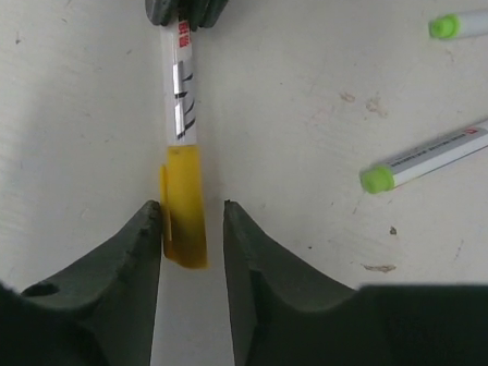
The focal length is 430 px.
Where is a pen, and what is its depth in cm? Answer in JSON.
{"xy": [181, 174], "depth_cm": 14.0}
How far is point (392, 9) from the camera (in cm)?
17.0
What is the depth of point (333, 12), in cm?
16.4
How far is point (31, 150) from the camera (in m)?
0.141
